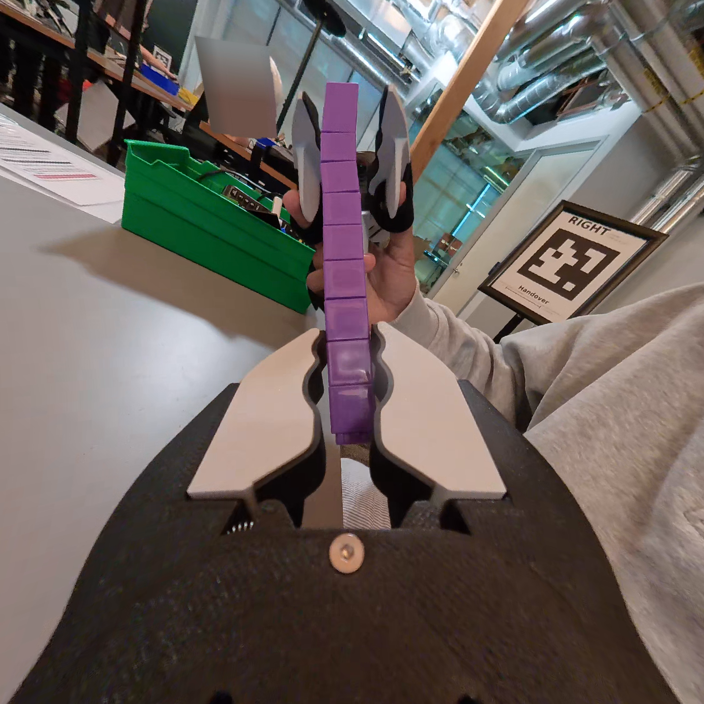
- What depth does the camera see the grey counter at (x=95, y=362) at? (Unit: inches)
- 8.4 inches.
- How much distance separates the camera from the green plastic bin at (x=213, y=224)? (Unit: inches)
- 15.3 inches.
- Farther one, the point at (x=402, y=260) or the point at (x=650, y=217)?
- The point at (x=650, y=217).
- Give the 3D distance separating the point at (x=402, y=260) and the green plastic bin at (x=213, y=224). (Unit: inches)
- 10.5 inches.
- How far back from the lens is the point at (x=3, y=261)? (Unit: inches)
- 9.4 inches.
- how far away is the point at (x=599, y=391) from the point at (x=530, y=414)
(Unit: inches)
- 3.8 inches.
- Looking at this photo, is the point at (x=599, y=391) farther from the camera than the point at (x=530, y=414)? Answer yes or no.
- No.
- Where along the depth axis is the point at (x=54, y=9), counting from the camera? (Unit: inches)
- 71.4 inches.
